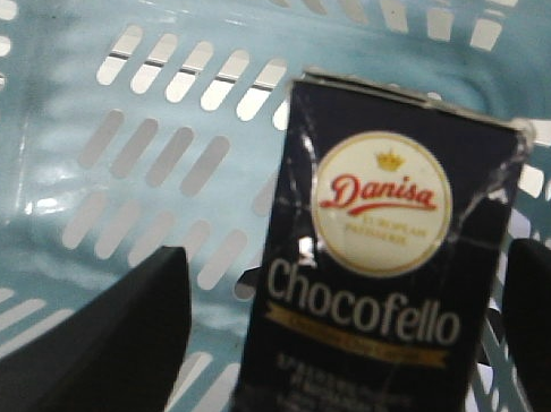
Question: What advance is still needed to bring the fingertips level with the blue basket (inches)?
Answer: 6.3 inches.

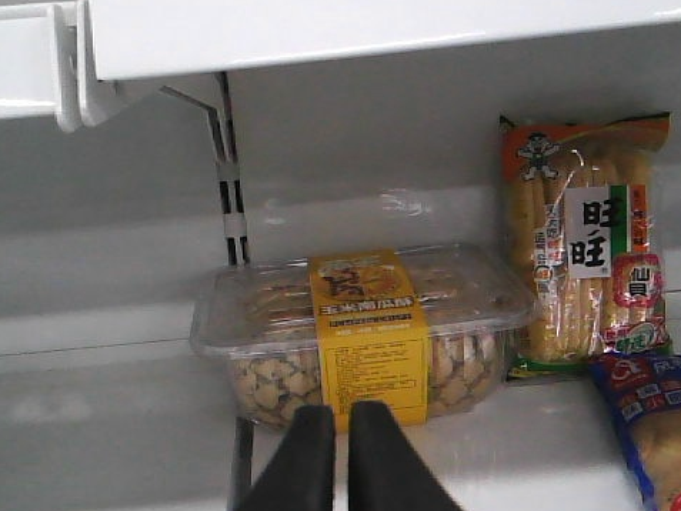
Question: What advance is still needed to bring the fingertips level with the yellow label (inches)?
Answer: 13.0 inches.

